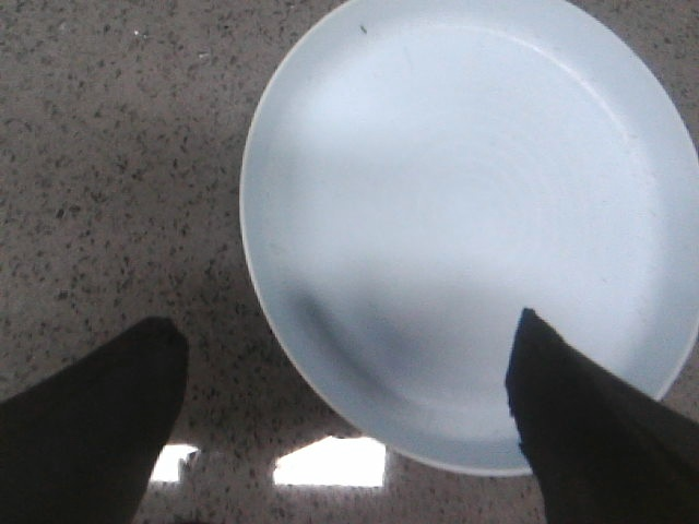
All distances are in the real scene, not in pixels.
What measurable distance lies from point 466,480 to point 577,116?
16.1 centimetres

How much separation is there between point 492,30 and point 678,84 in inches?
3.73

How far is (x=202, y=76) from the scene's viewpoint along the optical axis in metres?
0.212

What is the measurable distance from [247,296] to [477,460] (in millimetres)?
101

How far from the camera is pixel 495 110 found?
23.3cm

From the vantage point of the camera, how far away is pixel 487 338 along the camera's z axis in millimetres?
213

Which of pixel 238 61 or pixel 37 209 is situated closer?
pixel 37 209

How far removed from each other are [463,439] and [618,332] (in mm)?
82

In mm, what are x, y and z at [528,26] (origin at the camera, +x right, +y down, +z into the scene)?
(80, -95, 243)

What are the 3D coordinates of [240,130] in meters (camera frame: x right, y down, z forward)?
(-0.043, -0.042, 0.210)

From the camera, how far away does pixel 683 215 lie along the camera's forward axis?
24.0 centimetres

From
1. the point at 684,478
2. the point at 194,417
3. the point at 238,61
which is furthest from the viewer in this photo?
the point at 238,61

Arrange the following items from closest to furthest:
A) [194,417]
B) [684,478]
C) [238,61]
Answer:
1. [684,478]
2. [194,417]
3. [238,61]

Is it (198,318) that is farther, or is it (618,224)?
(618,224)

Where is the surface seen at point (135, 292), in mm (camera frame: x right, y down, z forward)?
(-77, 19, 192)

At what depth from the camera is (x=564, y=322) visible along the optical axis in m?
0.221

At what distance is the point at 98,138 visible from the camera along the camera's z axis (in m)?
0.200

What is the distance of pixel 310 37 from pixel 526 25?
104mm

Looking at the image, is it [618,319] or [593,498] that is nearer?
[593,498]

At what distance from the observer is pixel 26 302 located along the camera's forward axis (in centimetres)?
18.5

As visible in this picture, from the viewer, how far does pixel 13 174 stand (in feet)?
0.630

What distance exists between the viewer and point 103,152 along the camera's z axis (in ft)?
0.653
